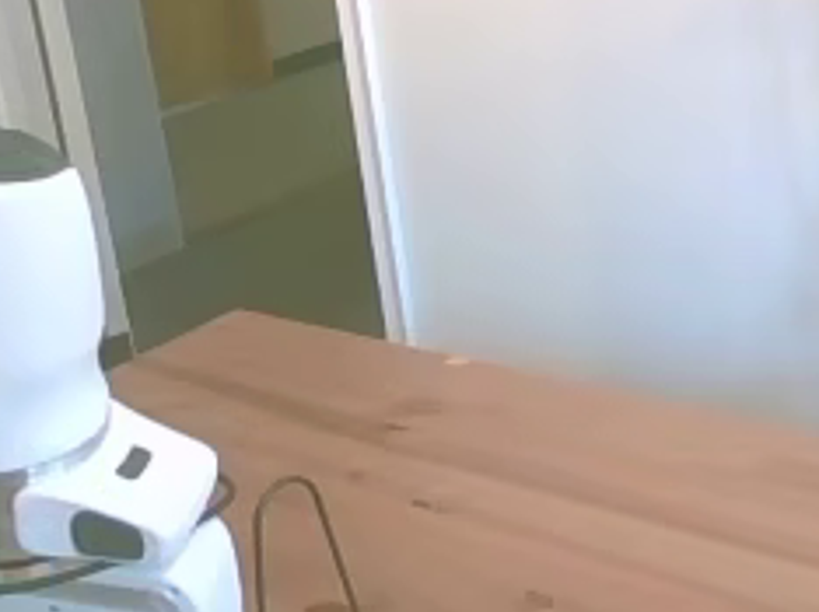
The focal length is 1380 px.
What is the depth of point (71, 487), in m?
0.58
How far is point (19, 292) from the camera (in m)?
0.55
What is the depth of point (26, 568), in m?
0.61
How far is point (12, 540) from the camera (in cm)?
58.5
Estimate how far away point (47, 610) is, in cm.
62.7
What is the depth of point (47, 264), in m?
0.55
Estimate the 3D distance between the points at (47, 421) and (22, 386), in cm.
2.2
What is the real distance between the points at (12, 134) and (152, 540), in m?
0.18
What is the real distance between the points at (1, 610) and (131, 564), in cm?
8.2
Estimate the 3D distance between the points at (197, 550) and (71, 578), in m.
0.06
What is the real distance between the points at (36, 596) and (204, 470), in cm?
9.6
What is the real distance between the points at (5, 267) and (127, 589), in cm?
17.0
